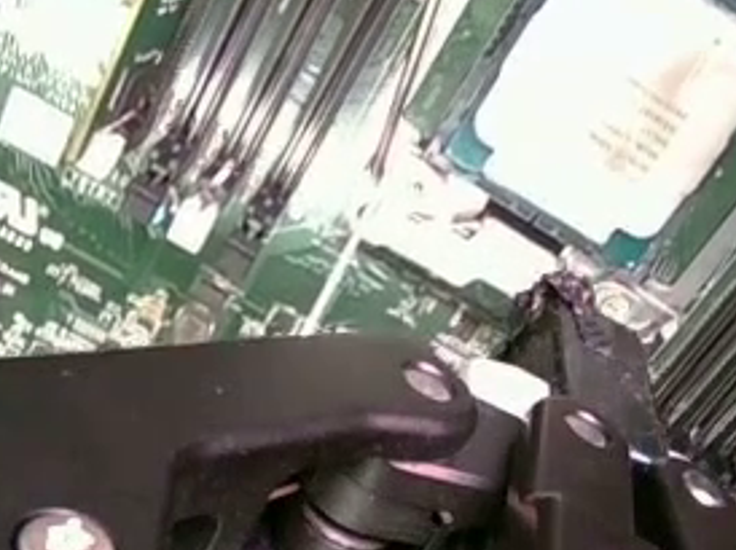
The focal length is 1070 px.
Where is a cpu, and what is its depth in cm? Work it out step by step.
Pixel: (637, 92)
Endpoints: (521, 33), (714, 165)
Size in the image = sqrt((714 - 521)**2 + (165 - 33)**2) = 234 px
Actual size ~ 4.4 cm
Distance = focal length * actual size / size in the image = 1070 * 4.4 / 234 = 20.1 cm
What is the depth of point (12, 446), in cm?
7.8
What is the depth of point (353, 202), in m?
0.220
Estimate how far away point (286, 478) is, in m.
0.104
